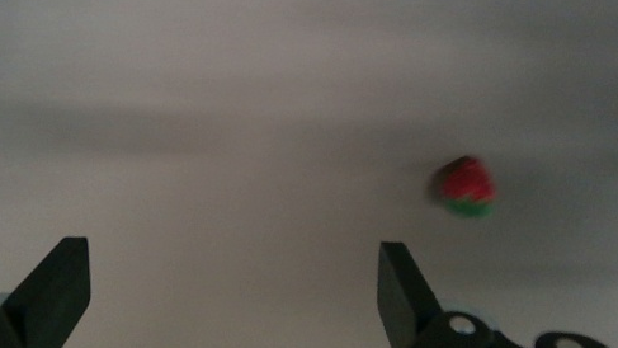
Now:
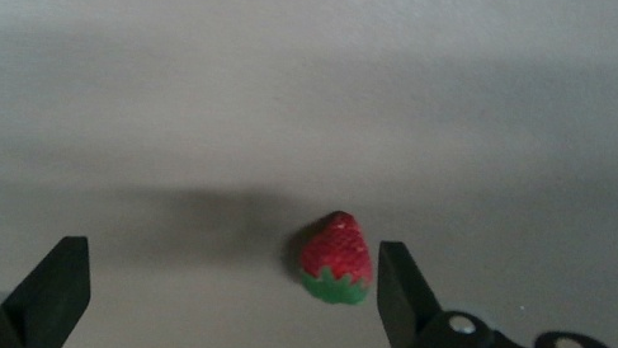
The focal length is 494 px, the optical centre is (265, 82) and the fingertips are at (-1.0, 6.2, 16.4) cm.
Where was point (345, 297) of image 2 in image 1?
[480, 213]
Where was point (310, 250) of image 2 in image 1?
[452, 183]
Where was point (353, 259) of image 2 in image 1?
[486, 188]
